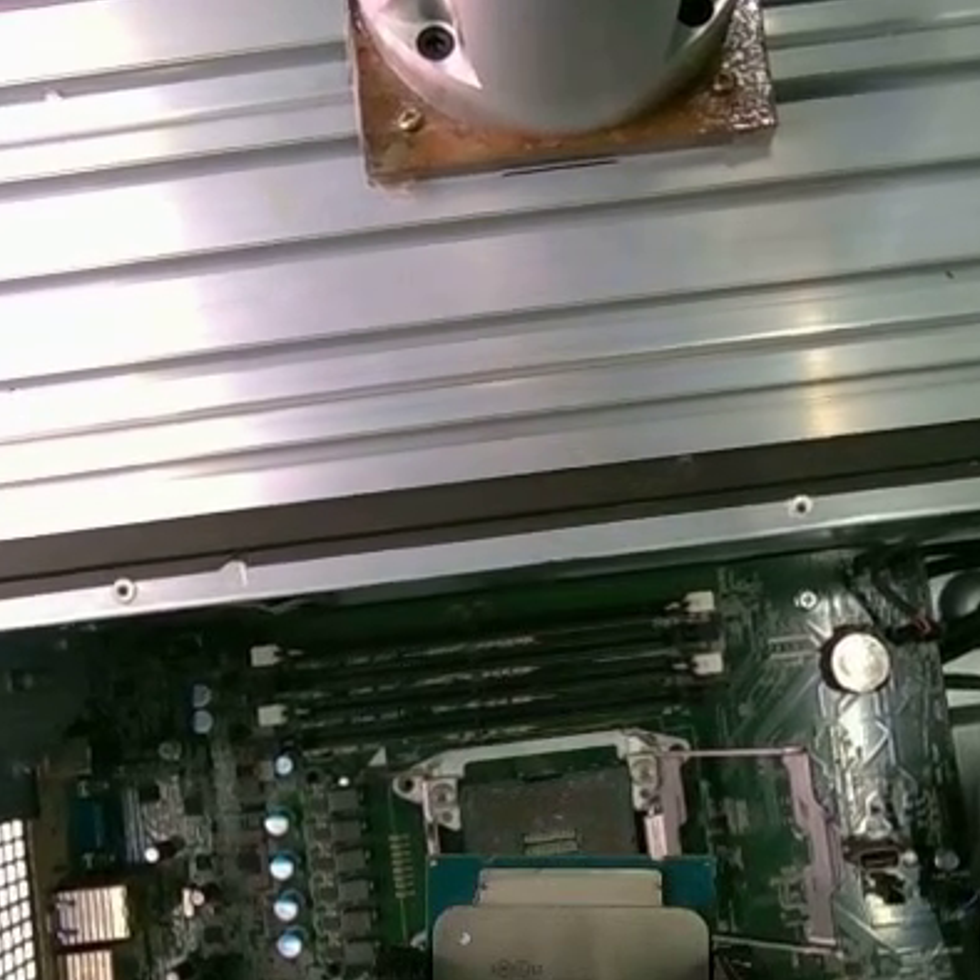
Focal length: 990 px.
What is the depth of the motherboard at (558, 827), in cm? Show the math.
Actual span ≈ 31.0 cm
Edge pixels: (38, 827), (961, 827)
Span in the image = 961 - 38 = 923 px
Distance from the camera = focal length × actual span / span in the image = 990 × 31.0 / 923 = 33.3 cm
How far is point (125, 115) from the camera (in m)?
0.385
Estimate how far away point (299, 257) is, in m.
0.381
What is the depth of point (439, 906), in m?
0.152
